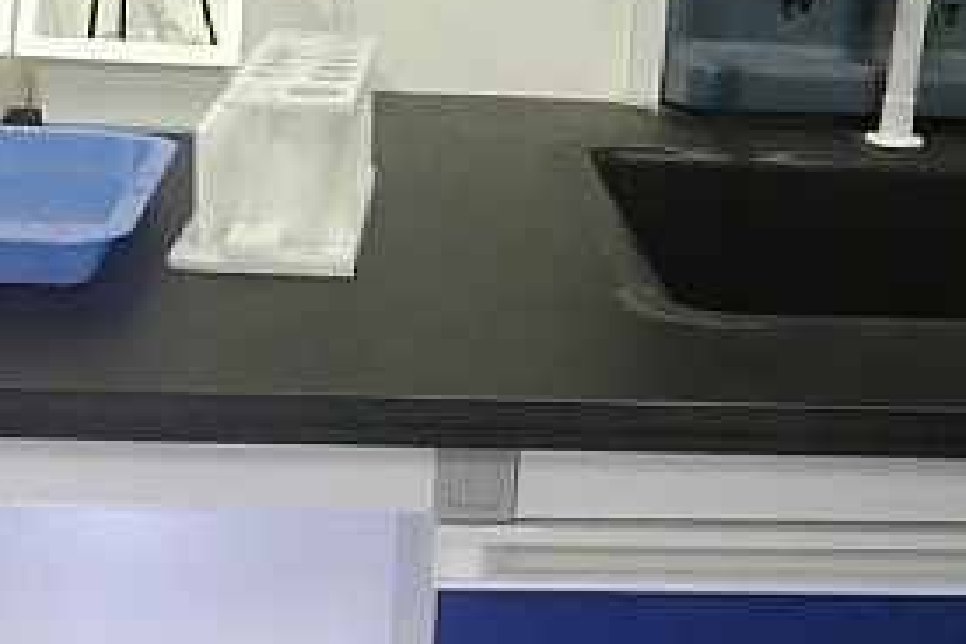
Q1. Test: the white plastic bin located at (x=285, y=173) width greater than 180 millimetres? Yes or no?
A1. No.

